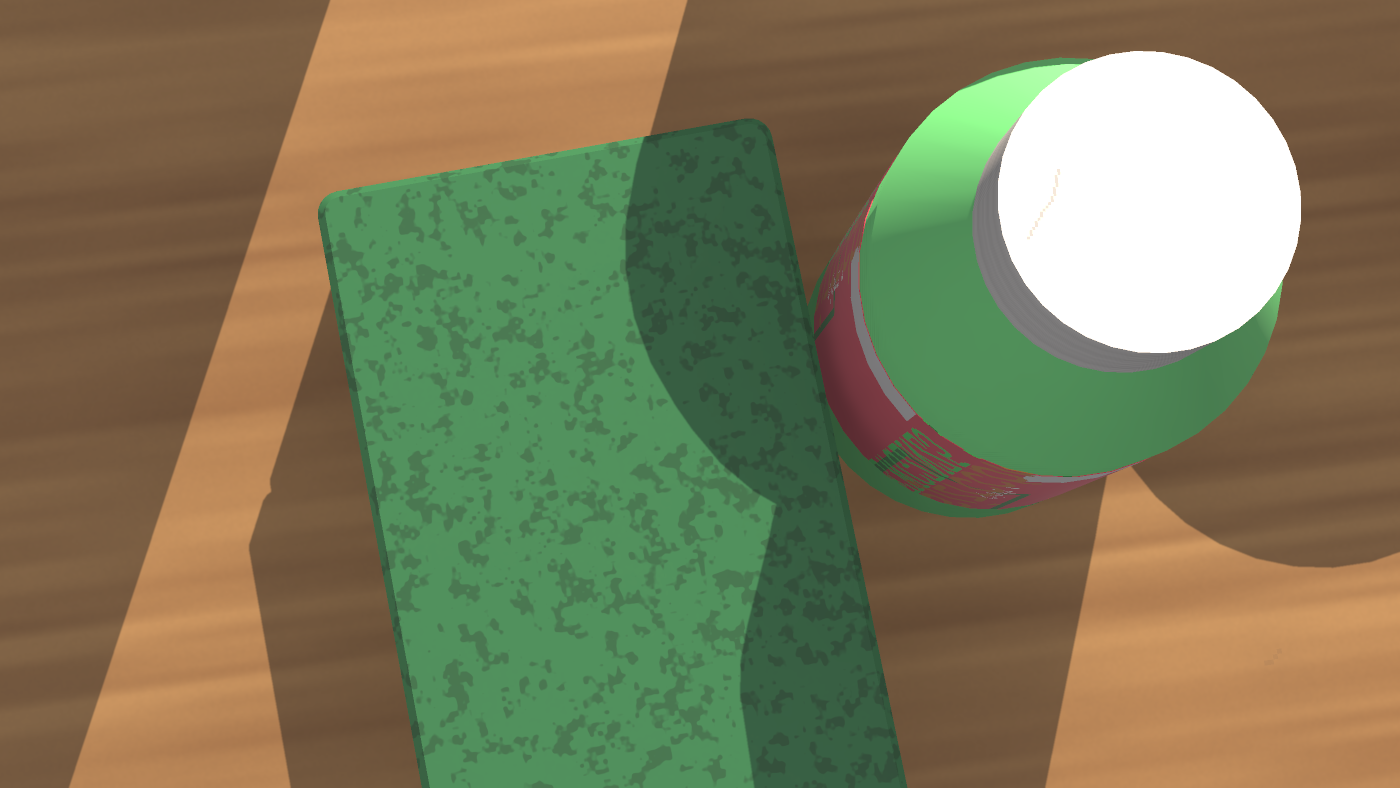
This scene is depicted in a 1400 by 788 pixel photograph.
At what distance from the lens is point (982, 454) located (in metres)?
0.254

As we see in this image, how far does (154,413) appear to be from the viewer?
0.308 metres

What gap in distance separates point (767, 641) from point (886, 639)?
38 mm

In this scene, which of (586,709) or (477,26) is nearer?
(586,709)

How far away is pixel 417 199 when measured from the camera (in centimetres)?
28.2

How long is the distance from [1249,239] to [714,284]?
0.081 metres

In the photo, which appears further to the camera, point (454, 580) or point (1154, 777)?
point (1154, 777)

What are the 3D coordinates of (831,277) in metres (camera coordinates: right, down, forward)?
(0.017, -0.015, 0.287)

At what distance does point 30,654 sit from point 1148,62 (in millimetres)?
169

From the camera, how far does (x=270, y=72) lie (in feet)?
1.035

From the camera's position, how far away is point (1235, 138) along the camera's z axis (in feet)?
0.729

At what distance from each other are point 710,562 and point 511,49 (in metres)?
0.084

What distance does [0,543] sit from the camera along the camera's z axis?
304 mm

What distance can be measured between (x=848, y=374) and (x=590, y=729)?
2.10 inches

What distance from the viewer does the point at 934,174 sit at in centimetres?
24.2

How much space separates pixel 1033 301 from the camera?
0.723ft

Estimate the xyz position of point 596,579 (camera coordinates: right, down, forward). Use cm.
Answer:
(-1.3, 2.3, 27.7)

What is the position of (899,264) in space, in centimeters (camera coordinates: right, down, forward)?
(2.1, -1.4, 24.4)

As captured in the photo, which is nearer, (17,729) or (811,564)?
(811,564)

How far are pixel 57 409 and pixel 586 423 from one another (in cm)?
7.8

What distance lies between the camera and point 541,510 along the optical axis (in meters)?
0.278
